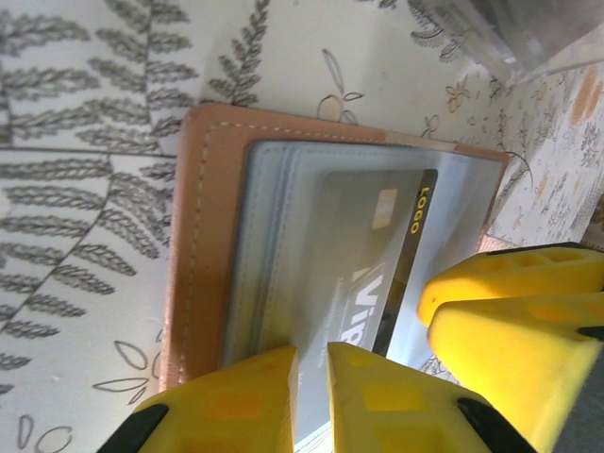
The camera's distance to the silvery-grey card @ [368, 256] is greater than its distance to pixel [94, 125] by 4.8 cm.
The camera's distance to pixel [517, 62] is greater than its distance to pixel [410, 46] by 3.2 cm.
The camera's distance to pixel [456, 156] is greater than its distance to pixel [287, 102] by 4.4 cm.
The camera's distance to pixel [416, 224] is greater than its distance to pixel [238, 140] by 5.2 cm.
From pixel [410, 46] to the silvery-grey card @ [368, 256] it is 5.9 cm.
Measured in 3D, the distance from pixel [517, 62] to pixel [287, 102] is 10.3 cm.
